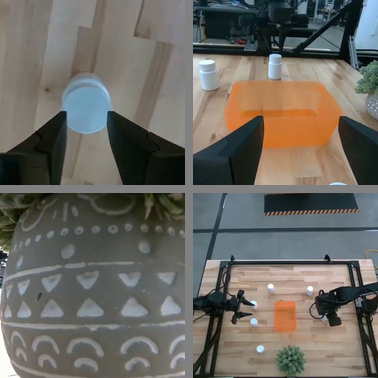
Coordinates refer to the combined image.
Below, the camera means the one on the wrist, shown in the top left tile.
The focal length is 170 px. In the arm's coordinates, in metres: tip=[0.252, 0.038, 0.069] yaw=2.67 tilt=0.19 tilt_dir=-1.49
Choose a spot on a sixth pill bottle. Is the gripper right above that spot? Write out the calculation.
Sixth pill bottle: pixel (85, 103)
Where the gripper would land: (90, 116)
Offset right in the image: about -0.003 m
Offset up in the image: about 0.010 m
Image right, in the arm's axes = (cos(yaw), sin(yaw)) = (cos(2.67), sin(2.67)) = (-0.891, 0.454)
Image up, in the arm's axes = (-sin(yaw), cos(yaw)) = (-0.454, -0.891)
Move = offset right * image right + offset up * image up = -0.003 * (-0.891, 0.454) + 0.010 * (-0.454, -0.891) = (-0.002, -0.010) m
Target = tip + move = (0.252, 0.038) + (-0.002, -0.010) = (0.250, 0.028) m
Distance to move = sqrt((-0.002)^2 + (-0.010)^2) = 0.010 m
Lined up (within 0.02 m)? 0.010 < 0.02, so yes
